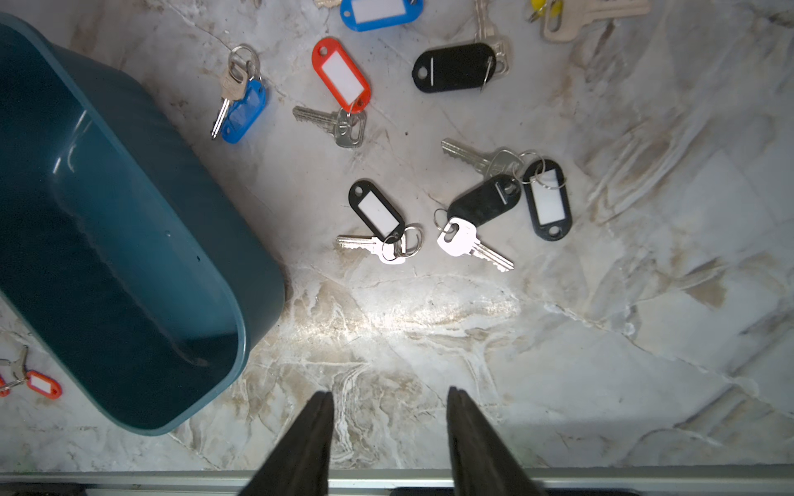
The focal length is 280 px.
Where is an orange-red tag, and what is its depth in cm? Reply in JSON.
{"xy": [337, 71], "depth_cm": 17.9}
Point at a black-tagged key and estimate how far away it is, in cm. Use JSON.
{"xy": [450, 67], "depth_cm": 16.5}
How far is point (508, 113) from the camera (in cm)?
16.9
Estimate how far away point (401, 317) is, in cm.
21.3
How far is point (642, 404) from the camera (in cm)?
19.2
